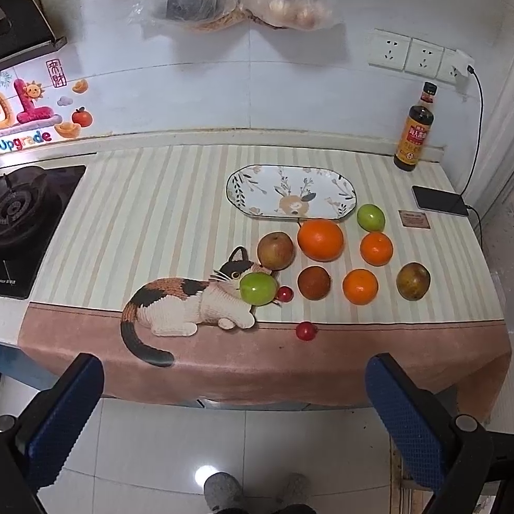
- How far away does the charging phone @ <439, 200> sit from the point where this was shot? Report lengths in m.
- ~0.661 m
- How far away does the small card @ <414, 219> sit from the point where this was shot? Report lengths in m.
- ~0.638 m
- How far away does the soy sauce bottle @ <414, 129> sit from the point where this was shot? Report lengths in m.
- ~0.627 m
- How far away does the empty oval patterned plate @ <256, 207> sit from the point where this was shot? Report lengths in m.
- ~0.655 m
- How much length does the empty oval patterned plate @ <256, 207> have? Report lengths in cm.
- ~28.6 cm
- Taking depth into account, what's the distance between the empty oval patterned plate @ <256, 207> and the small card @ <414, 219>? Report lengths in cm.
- ~36.3 cm
